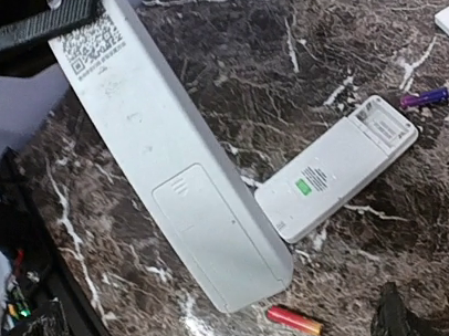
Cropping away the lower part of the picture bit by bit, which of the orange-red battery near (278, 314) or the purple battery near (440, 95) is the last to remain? The purple battery.
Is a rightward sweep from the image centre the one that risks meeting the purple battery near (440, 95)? Yes.
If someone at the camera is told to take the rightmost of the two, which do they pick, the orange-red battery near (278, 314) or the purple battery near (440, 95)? The purple battery.
